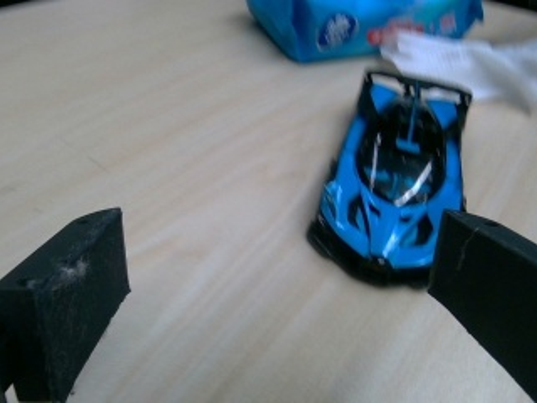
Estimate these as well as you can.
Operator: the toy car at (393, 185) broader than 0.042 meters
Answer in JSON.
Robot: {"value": true}
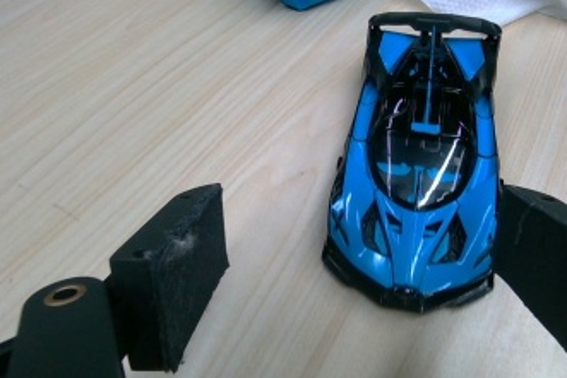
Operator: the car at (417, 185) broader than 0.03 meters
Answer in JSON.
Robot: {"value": true}
